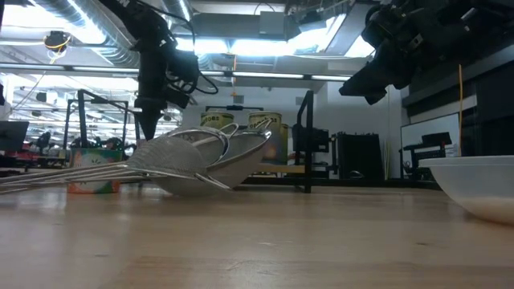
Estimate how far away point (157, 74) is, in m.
0.57
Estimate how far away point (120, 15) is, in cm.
55.0
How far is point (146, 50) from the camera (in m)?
0.56
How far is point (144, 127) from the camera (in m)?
0.58
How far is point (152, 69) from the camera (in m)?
0.57
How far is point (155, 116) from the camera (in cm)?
58.1
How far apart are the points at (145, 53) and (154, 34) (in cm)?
4.4
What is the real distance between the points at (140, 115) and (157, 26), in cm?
19.3
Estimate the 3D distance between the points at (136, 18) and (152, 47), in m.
0.06
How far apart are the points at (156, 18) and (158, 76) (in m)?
0.12
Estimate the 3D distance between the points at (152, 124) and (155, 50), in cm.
16.0
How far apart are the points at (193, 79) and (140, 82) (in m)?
0.13
